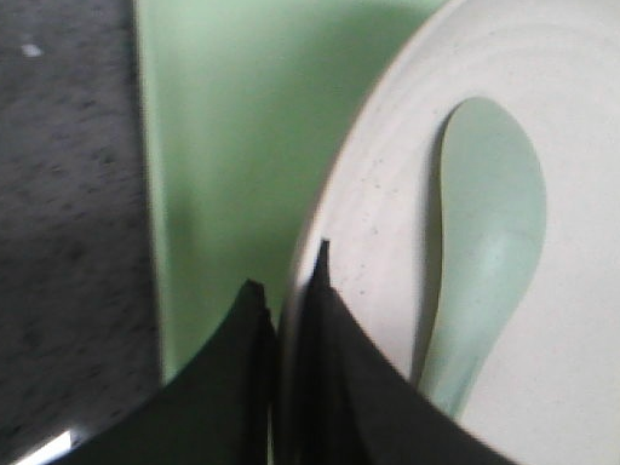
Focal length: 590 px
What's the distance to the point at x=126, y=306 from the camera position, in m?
0.184 m.
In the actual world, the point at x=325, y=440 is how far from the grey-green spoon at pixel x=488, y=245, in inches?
4.9 in.
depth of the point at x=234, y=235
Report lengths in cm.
20.3 cm.
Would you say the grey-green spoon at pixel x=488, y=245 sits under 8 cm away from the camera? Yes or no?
No.
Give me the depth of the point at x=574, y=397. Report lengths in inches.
8.4 in.
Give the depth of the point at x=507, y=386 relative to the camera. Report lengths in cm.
20.0 cm.
